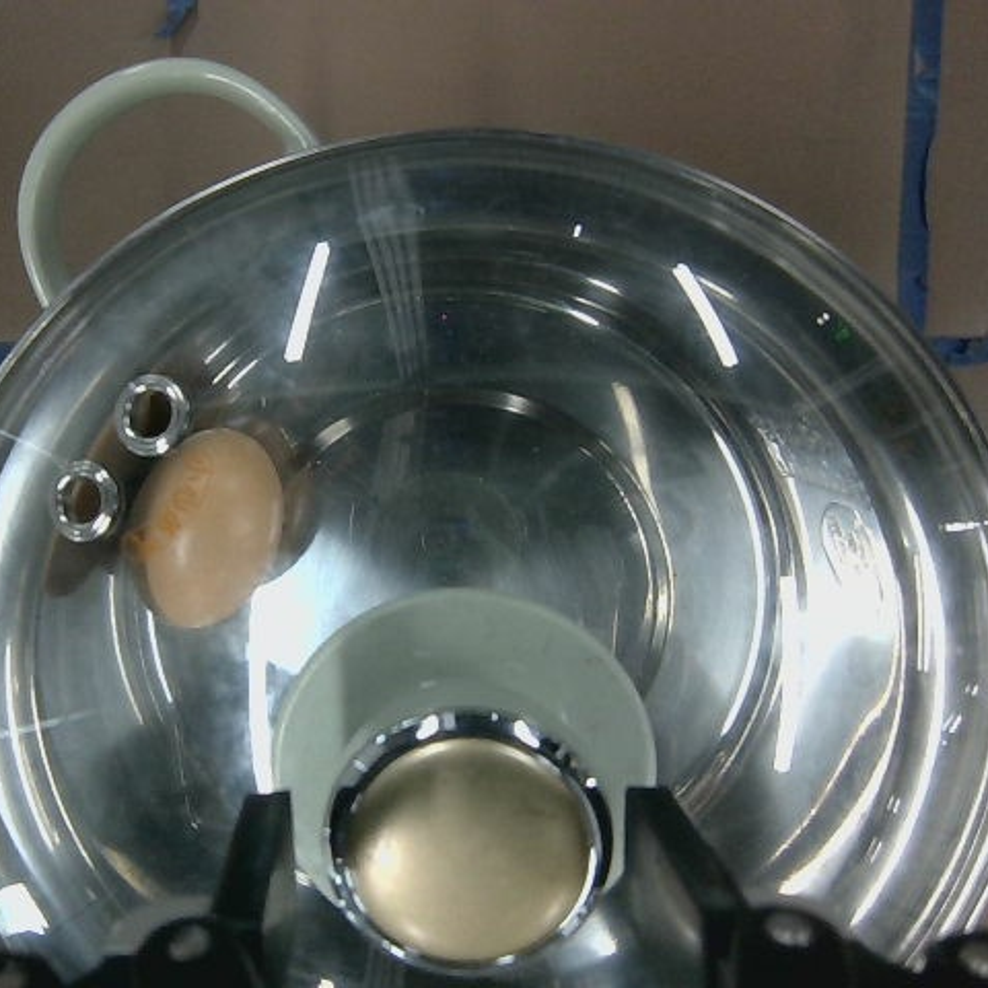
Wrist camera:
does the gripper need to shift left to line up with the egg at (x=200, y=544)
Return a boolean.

True

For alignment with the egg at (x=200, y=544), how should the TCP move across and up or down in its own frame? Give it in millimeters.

Move 62 millimeters left and 36 millimeters up.

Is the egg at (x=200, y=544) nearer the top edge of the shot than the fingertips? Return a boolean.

True.

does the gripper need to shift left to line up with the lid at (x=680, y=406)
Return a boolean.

False

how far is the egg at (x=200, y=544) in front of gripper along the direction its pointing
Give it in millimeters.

The egg at (x=200, y=544) is 102 millimeters ahead.

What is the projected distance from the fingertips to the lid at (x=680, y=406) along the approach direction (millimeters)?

About 102 millimeters.

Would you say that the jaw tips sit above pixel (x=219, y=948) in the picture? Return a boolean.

True.

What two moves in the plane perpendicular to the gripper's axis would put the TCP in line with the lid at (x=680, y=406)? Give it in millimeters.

Shift 67 millimeters right and 73 millimeters up.

